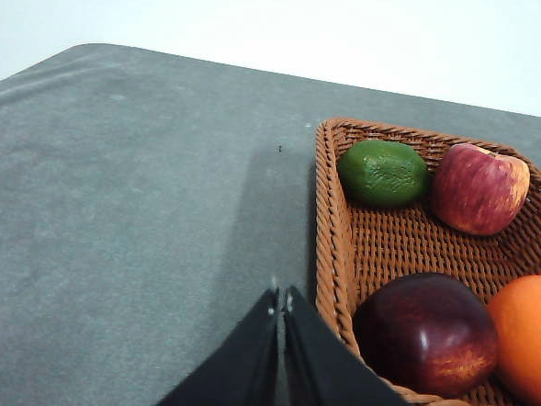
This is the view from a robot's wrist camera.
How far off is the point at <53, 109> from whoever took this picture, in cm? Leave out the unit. 47.8
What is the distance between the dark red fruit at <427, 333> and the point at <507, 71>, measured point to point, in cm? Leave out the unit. 65.2
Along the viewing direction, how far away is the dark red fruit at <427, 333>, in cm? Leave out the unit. 18.9
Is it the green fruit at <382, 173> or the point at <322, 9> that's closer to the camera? green fruit at <382, 173>
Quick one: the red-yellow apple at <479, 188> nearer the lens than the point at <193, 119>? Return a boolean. true
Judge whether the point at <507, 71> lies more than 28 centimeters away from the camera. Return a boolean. true
